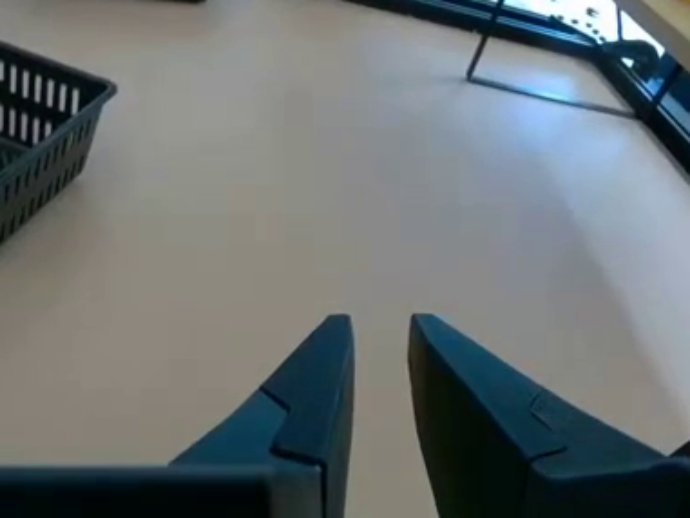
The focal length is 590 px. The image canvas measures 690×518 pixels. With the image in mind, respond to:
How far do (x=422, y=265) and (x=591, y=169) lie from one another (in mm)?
221

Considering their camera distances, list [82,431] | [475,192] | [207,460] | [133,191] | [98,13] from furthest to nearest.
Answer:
[98,13] → [475,192] → [133,191] → [82,431] → [207,460]

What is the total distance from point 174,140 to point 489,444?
0.328 meters

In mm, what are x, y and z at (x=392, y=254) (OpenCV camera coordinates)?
(26, -3, 334)

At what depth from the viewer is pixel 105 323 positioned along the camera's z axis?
9.93 inches

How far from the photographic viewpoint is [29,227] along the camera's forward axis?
280 millimetres

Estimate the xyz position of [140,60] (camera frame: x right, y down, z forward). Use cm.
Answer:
(-14.6, -14.2, 42.1)

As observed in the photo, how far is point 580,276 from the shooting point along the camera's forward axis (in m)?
0.364

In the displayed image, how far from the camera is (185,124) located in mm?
377

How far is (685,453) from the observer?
0.260 meters

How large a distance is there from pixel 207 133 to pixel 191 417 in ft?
0.667

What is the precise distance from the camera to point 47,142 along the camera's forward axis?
248 millimetres

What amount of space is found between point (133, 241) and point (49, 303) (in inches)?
2.06

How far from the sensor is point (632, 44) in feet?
2.127

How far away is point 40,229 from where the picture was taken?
281mm

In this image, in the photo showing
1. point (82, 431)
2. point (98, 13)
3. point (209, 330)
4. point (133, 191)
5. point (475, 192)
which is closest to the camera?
point (82, 431)

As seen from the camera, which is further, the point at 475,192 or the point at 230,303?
the point at 475,192

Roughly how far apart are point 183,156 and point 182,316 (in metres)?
0.123

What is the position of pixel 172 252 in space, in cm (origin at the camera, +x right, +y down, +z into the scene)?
(-8.5, -0.3, 29.2)

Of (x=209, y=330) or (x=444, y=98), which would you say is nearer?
(x=209, y=330)

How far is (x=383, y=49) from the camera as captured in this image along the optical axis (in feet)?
1.792

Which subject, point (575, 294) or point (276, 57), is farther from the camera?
point (276, 57)

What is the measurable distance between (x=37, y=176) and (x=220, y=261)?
90 millimetres
